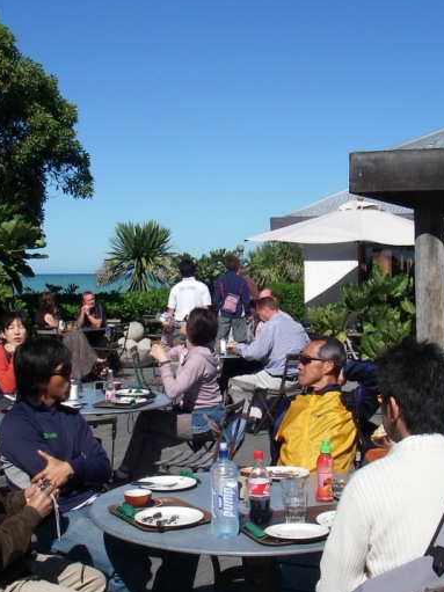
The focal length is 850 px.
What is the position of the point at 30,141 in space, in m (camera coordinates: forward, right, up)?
(19.72, -4.44, 3.57)

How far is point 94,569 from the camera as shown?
11.7 feet

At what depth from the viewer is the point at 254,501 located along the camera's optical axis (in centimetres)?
342

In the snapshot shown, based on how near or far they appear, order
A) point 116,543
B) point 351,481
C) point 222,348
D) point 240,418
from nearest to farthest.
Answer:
point 351,481, point 116,543, point 240,418, point 222,348

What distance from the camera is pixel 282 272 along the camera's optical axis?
29.4 meters

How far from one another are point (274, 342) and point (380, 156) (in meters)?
2.17

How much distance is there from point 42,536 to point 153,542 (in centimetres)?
85

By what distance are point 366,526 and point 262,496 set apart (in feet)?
2.86

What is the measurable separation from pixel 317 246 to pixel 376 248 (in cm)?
141

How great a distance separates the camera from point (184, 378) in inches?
244

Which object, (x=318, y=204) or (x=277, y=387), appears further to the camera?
(x=318, y=204)

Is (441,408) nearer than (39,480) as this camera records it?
Yes

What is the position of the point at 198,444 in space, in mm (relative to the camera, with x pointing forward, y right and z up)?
(6391, -176, -1125)

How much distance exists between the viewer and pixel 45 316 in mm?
12690

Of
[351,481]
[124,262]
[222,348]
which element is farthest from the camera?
[124,262]

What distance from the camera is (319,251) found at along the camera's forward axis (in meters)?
20.3

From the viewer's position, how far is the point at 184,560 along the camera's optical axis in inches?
152

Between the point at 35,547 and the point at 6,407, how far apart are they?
223 cm

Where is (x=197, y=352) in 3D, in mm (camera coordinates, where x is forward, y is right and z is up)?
(6284, -181, -423)

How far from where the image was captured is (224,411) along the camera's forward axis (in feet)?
20.0

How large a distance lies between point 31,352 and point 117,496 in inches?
32.5

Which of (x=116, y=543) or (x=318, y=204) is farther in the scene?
(x=318, y=204)

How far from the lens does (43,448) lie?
3.91 meters
